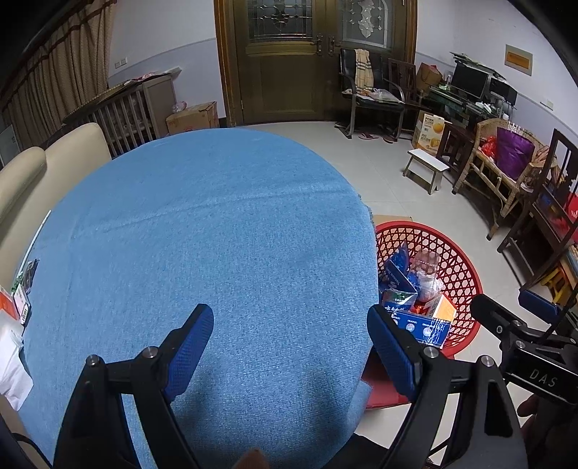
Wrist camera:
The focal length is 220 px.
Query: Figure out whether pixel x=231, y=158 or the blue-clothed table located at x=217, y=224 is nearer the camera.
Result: That's the blue-clothed table located at x=217, y=224.
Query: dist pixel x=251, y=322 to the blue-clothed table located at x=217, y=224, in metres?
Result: Around 0.15 m.
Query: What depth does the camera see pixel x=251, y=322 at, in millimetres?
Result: It's 200 mm away.
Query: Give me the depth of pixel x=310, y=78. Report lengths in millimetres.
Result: 1921 mm or so.
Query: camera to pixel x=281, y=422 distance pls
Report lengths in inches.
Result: Estimated at 5 in.
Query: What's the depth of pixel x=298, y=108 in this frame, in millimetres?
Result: I'd say 2208 mm.
